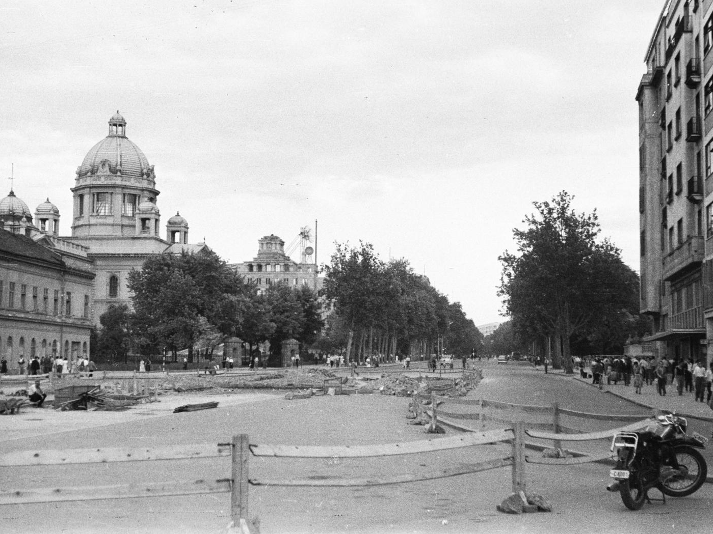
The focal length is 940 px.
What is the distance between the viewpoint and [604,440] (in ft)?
61.3

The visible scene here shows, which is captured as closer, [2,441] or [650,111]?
[2,441]

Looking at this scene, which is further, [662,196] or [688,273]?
[662,196]

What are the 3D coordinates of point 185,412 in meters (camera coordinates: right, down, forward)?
(-5.56, 4.73, 30.43)

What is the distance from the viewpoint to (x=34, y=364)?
6552cm

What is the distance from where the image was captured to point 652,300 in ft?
224

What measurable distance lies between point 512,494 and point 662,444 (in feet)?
6.55

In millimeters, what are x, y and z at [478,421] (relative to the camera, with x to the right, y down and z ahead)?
(2723, 3450, 20984)

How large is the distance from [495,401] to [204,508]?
378 inches

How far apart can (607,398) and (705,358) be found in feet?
42.8

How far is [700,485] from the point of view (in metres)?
11.4

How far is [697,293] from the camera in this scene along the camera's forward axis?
169 ft

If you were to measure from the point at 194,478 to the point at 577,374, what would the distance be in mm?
67323

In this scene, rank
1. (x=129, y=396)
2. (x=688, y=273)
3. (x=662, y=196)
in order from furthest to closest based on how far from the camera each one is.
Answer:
(x=662, y=196) > (x=688, y=273) > (x=129, y=396)

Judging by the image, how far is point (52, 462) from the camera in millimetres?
7812

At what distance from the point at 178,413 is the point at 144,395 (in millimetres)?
8352

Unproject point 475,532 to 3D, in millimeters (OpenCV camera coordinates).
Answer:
(1155, 2578, 9129)

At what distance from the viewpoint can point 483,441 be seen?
9.93 metres

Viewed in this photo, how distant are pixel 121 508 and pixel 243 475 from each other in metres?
3.25

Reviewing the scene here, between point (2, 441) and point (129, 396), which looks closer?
point (2, 441)

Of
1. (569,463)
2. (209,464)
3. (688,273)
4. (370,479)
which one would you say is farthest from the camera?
(688,273)

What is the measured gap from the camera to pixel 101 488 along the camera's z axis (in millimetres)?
7958

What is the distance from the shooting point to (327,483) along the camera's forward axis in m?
9.22
